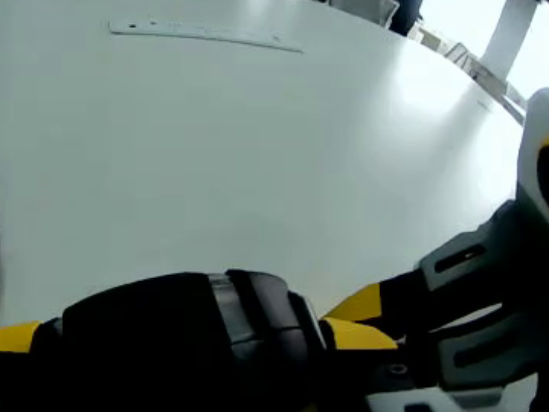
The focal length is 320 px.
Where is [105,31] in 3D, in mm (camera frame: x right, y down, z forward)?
(-200, -219, 318)

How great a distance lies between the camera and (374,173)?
0.974 ft

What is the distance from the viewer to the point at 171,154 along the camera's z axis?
0.21 meters

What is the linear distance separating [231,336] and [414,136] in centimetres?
41.3

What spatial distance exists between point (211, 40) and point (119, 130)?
0.815ft

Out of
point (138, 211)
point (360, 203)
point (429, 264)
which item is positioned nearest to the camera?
point (429, 264)

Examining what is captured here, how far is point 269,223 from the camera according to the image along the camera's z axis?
0.671 feet

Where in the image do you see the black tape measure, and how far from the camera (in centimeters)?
(179, 365), 5.8 centimeters

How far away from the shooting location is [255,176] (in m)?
0.23

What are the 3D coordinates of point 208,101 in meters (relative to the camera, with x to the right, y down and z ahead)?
(-0.058, -0.094, 0.276)

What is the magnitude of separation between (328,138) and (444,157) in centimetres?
21.4

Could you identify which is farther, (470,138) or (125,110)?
(470,138)

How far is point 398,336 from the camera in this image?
0.458 feet

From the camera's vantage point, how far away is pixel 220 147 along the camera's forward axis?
0.24 m

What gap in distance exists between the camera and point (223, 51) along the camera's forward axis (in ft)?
1.22

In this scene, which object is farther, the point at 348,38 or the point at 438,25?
the point at 438,25

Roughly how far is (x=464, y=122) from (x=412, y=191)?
451 mm

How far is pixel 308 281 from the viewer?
186 millimetres
